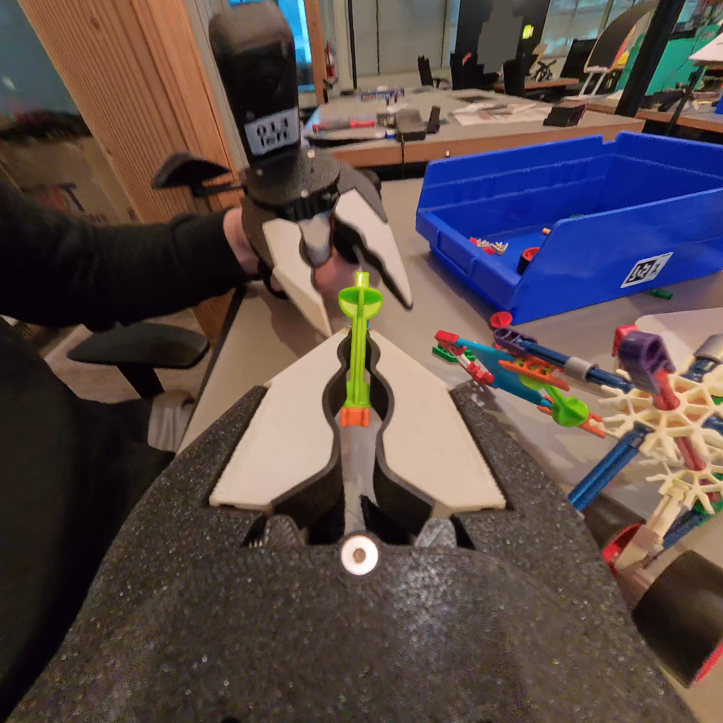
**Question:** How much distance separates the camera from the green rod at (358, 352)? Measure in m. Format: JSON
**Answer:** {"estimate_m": 0.123}

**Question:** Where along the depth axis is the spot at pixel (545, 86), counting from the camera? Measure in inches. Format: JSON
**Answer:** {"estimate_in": 124.3}

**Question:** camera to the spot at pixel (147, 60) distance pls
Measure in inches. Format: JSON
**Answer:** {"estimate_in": 18.2}

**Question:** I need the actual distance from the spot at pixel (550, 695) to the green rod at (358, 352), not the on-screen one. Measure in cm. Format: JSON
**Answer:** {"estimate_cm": 9.9}

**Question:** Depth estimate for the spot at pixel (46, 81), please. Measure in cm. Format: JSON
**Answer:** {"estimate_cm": 219.8}

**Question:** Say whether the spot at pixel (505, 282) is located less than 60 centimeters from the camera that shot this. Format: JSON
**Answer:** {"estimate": true}

